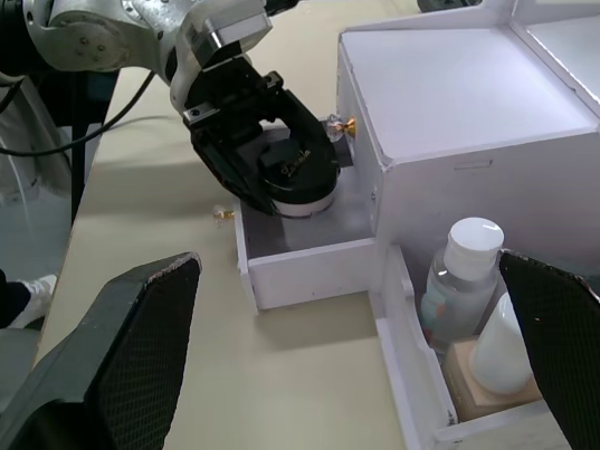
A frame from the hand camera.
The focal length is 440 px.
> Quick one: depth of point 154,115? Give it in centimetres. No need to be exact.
roughly 47 cm
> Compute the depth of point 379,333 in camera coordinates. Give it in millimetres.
roughly 274 mm
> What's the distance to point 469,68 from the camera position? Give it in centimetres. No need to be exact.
roughly 28 cm
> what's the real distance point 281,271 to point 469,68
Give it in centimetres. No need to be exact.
roughly 18 cm
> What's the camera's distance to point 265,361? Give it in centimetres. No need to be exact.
roughly 27 cm
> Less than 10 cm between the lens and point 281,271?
nope
